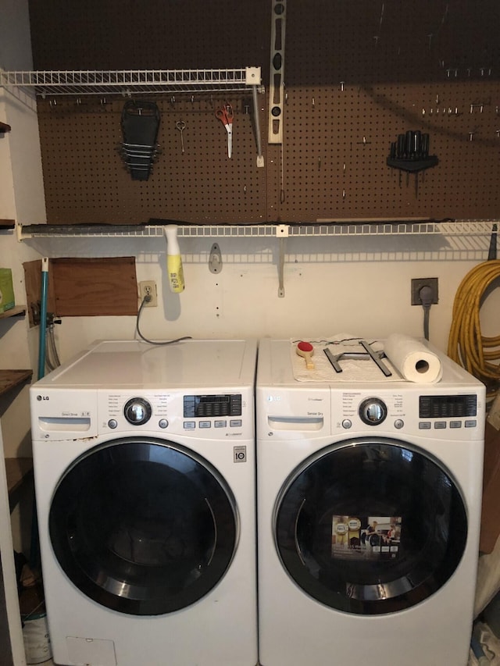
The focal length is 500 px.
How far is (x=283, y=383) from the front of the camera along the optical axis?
152 cm

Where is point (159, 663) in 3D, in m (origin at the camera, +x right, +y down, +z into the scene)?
(-0.30, 1.08, 1.64)

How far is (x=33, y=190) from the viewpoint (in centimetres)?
198

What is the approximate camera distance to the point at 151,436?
1497mm

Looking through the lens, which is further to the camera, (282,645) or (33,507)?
(33,507)

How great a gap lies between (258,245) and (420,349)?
0.82 m

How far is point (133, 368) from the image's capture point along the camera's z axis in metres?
1.71

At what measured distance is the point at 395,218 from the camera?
1978 millimetres

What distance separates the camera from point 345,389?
58.2 inches

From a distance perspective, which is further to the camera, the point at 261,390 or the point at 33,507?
the point at 33,507

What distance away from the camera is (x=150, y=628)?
5.29 feet

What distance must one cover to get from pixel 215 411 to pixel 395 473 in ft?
1.85

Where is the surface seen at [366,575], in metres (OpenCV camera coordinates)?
(0.36, 0.75, 1.56)

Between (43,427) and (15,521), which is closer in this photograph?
(43,427)

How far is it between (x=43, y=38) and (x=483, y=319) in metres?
2.08

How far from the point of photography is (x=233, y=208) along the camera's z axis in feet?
6.67

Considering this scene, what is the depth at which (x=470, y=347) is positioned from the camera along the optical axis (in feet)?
6.49

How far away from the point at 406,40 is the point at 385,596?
6.40 feet

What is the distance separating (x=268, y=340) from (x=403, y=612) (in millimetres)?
1051

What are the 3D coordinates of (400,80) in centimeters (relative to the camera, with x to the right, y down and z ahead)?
(57, -96, 191)

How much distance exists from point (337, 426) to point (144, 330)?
3.37 feet
